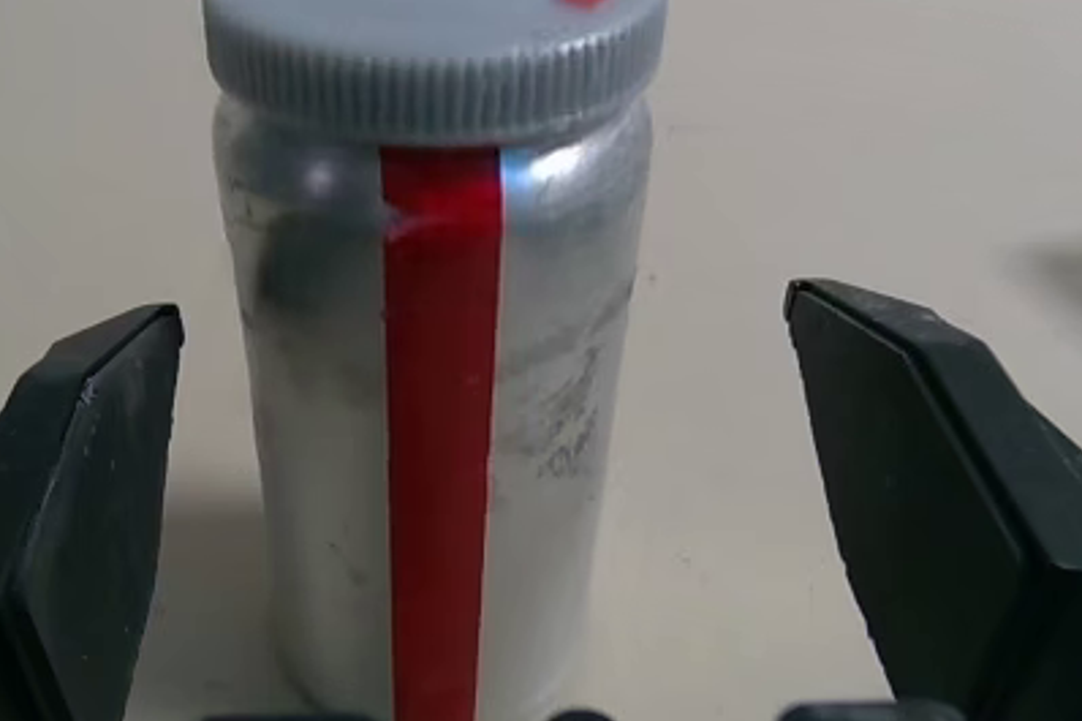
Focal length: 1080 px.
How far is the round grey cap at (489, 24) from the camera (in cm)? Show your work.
True size: about 4.4 cm
Opposite edges: (205, 24), (661, 24)
Apparent size = 661 - 205 = 456 px
Depth = focal length * true size / apparent size = 1080 * 4.4 / 456 = 10.4 cm
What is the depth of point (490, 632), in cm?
14.1
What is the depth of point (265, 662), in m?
0.169
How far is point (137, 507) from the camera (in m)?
0.106
